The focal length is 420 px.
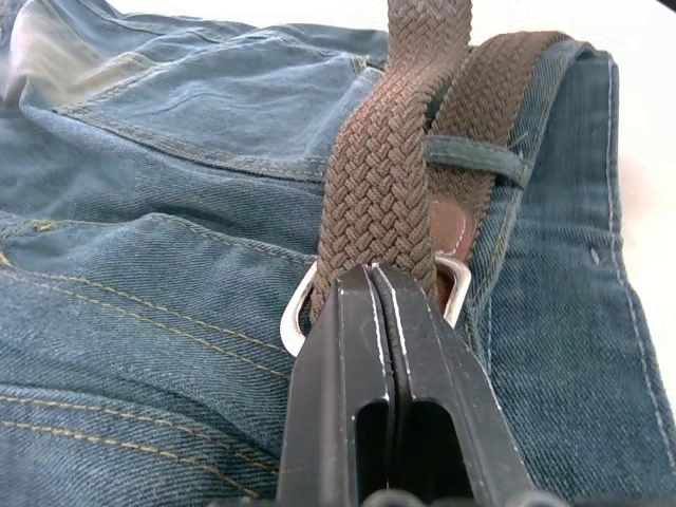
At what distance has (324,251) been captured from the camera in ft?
0.328

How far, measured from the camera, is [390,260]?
0.305 feet

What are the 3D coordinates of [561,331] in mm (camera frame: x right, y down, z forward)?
(57, 19, 105)

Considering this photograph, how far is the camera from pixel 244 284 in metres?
0.121

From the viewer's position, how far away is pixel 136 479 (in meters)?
0.080

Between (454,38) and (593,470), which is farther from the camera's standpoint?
(454,38)

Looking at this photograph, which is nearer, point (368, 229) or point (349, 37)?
point (368, 229)

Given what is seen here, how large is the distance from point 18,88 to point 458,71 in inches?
9.83

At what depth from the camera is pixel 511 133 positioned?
14.4cm

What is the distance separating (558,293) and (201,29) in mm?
336

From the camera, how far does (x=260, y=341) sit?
10.4 centimetres

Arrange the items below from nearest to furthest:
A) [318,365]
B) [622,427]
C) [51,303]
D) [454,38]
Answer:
[318,365], [622,427], [51,303], [454,38]

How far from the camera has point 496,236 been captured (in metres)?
0.124

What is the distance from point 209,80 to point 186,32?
10.4 centimetres

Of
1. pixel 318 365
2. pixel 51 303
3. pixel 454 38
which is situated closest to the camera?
pixel 318 365

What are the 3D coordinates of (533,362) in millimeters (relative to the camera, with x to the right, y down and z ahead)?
(47, 26, 100)

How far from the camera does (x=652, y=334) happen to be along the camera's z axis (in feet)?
0.359

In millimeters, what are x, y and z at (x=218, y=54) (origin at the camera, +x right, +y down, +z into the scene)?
(-80, -134, 276)

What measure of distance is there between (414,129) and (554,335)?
0.063 meters

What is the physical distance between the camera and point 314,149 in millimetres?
171

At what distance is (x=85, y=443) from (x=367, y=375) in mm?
69

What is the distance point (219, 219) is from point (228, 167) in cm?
3.7
